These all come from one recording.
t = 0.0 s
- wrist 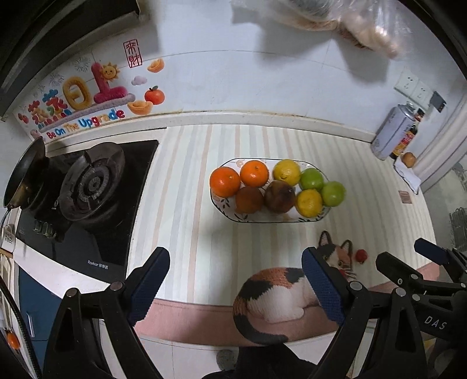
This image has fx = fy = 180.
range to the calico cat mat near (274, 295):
299mm
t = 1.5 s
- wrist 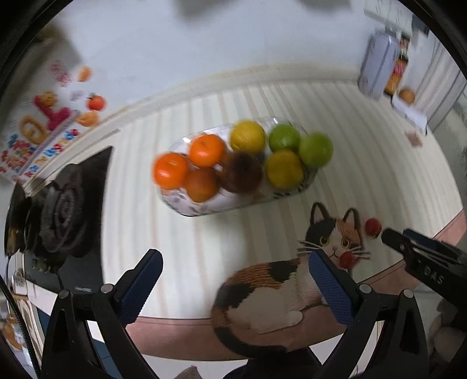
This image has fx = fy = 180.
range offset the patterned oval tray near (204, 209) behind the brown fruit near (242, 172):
44mm
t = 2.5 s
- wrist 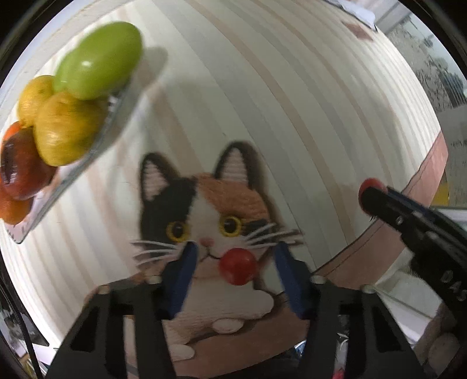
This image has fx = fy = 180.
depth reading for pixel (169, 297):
69mm
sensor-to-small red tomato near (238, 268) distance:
132mm
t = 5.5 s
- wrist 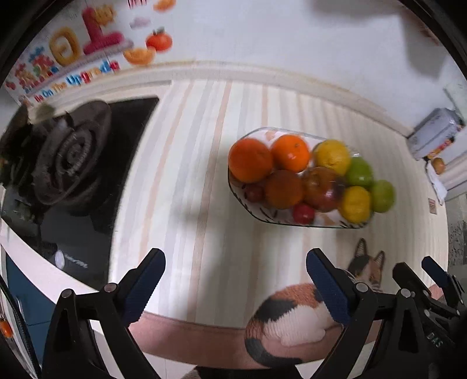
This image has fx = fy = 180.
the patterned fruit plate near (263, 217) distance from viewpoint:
235mm
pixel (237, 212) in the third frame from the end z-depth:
284mm
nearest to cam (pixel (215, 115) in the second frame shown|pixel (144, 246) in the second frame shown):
pixel (144, 246) in the second frame shown
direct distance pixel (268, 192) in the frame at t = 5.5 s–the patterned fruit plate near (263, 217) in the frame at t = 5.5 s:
34mm
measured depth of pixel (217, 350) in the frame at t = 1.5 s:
207mm
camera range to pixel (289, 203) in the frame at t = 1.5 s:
277mm
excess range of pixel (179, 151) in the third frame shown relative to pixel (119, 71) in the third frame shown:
59mm
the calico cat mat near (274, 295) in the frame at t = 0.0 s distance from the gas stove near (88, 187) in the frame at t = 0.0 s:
535mm
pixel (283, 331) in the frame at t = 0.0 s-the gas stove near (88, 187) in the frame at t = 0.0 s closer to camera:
pixel (283, 331) in the frame at t = 0.0 s
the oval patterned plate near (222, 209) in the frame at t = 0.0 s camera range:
353mm
